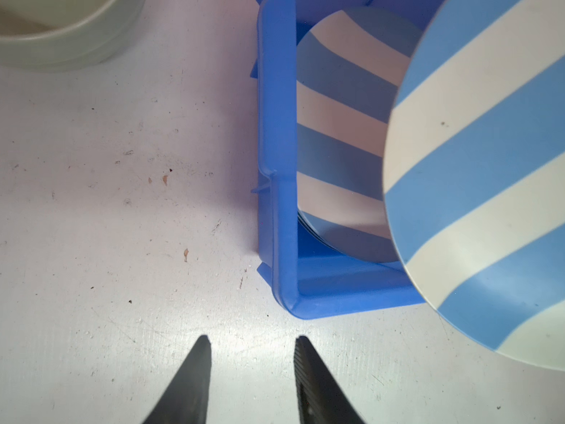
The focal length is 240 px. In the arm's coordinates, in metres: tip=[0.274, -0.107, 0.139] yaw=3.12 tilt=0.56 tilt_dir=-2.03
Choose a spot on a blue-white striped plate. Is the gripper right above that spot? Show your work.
Blue-white striped plate: pixel (490, 161)
Where the gripper would land: (212, 279)
Gap right in the image: about 0.114 m
Gap up in the image: about 0.073 m
Image right, in the arm's axes = (cos(yaw), sin(yaw)) = (cos(3.12), sin(3.12)) = (-1.000, 0.022)
Image up, in the arm's axes = (-sin(yaw), cos(yaw)) = (-0.022, -1.000)
Move = gap right * image right + gap up * image up = 0.114 * (-1.000, 0.022) + 0.073 * (-0.022, -1.000) = (-0.116, -0.070) m
Target = tip + move = (0.274, -0.107) + (-0.116, -0.070) = (0.158, -0.177) m
Distance to move = sqrt((-0.116)^2 + (-0.070)^2) = 0.135 m
Lined up (within 0.02 m)? 0.135 >= 0.02, so no
